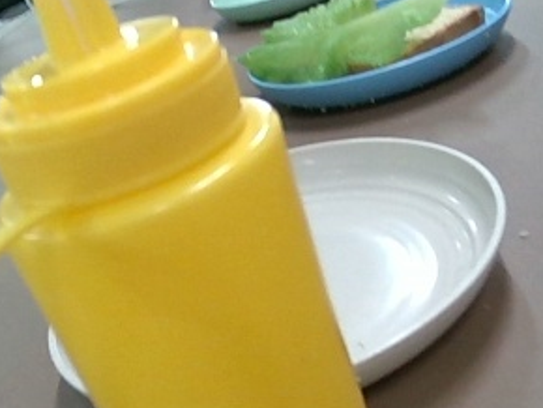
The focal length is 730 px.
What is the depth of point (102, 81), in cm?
9.3
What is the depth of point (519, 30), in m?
0.52
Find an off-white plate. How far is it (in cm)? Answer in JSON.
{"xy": [405, 212], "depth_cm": 33.0}
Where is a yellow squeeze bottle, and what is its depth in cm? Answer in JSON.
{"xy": [173, 272], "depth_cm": 10.0}
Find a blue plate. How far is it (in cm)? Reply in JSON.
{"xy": [397, 79], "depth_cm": 46.3}
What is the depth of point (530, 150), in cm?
36.3
